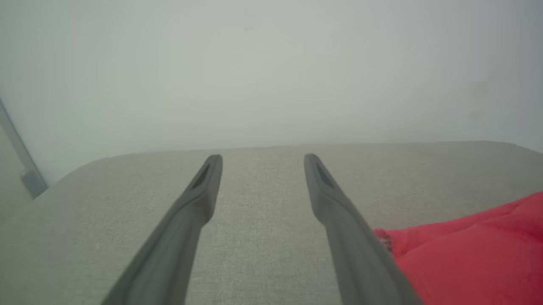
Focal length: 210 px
1. Please verify whether the lens is less than 90 centimetres from pixel x=474, y=67. Answer yes or no.
Yes.
2. Is pixel x=256, y=276 farther from the camera than pixel x=472, y=83? Answer yes or no.
No.
3. Okay, how far behind pixel x=430, y=143 does pixel x=48, y=122 sit? Round it.
12 centimetres.
4. Report the depth value at pixel x=451, y=26. Round it.
54 centimetres.
5. What's the straight distance from pixel x=430, y=143 over to pixel x=48, y=122? Round it.
102 centimetres.
6. What's the distance to pixel x=375, y=137 from the camera position? Round it.
67 centimetres.
